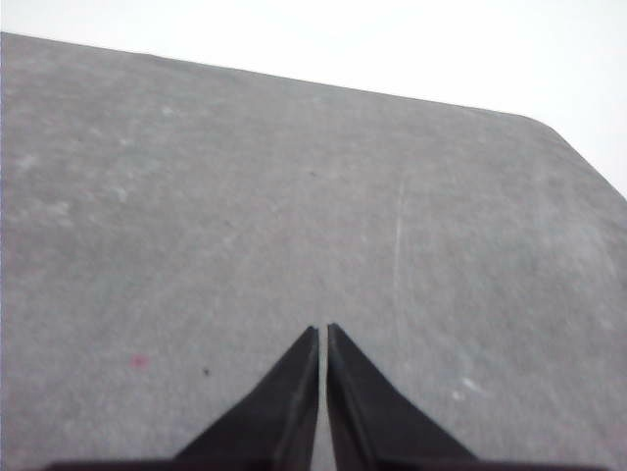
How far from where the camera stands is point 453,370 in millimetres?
277

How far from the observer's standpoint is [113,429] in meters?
0.214

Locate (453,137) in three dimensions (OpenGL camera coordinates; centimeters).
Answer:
(17.5, 12.9, -59.4)

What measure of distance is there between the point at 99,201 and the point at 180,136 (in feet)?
0.452

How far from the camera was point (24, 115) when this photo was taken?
17.68 inches

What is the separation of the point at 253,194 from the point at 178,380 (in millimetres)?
197

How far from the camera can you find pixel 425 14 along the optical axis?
0.638 metres

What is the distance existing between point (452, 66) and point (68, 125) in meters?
0.530

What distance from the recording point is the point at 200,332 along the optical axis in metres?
0.269

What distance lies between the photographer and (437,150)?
1.805ft

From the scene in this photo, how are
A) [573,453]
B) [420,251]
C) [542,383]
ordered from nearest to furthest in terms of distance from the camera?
[573,453] → [542,383] → [420,251]

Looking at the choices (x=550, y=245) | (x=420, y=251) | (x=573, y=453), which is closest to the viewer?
(x=573, y=453)

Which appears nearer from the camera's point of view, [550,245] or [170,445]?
[170,445]

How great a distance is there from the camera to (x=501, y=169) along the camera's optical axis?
53.7 centimetres

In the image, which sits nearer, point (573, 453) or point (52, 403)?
point (52, 403)

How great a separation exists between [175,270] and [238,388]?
0.341 ft

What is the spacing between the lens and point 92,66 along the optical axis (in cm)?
58.5

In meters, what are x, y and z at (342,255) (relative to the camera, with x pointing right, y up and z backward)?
(0.016, -0.017, -0.352)

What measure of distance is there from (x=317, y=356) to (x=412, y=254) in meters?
0.272

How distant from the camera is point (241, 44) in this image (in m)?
0.659

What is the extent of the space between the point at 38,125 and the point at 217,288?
28.7 cm

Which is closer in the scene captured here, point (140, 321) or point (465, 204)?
point (140, 321)

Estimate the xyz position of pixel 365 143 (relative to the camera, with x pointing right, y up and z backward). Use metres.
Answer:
(0.053, 0.109, -0.534)
